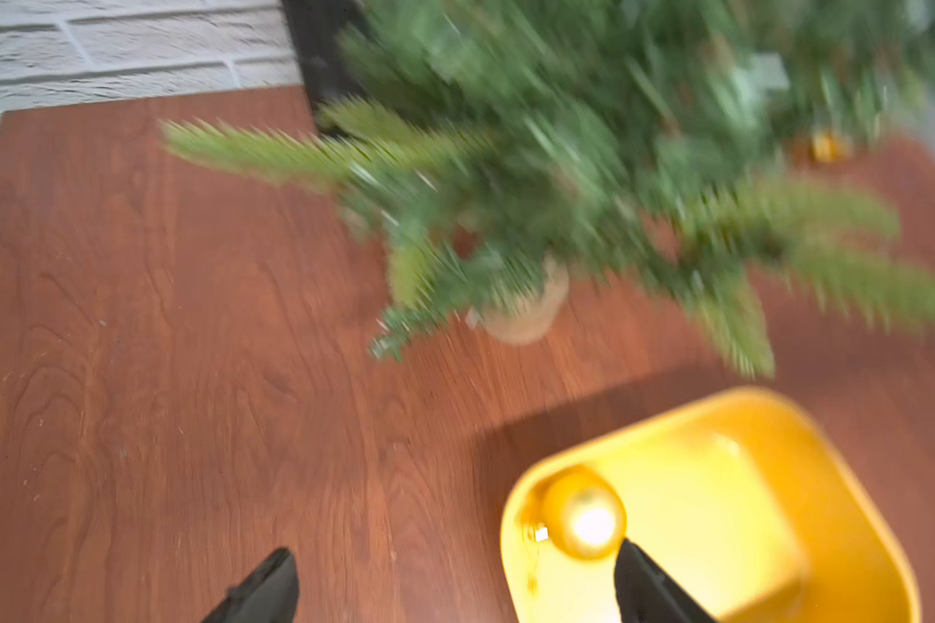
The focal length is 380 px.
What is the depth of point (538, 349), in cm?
34.6
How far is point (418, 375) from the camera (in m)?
0.330
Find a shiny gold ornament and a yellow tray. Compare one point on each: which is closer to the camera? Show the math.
Shiny gold ornament: pixel (585, 518), depth ~ 25.1 cm
Yellow tray: pixel (755, 515), depth ~ 30.0 cm
Depths: 25.1 < 30.0
Closer: shiny gold ornament
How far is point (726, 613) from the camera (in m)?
0.273
